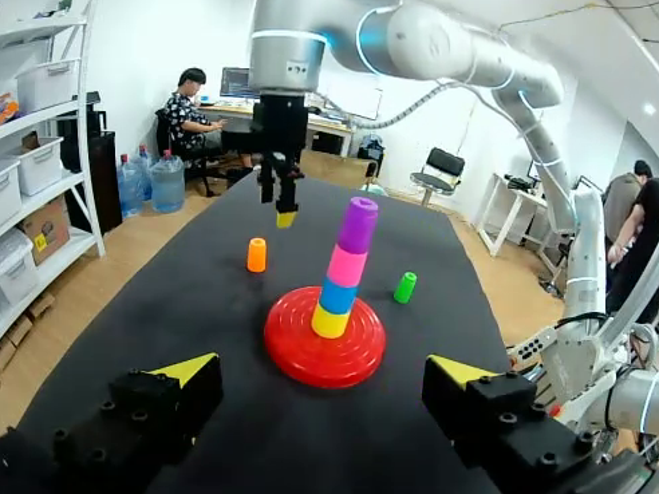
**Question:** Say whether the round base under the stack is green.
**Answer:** No, it is red.

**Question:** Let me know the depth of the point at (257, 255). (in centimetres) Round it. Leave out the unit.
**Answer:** 47

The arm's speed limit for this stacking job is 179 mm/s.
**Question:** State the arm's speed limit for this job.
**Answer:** 179 mm/s

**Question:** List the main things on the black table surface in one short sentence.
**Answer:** There is a red round base holding a stack of coloured pieces, a small orange piece and a small green piece.

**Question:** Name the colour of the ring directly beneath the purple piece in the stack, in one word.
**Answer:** Pink

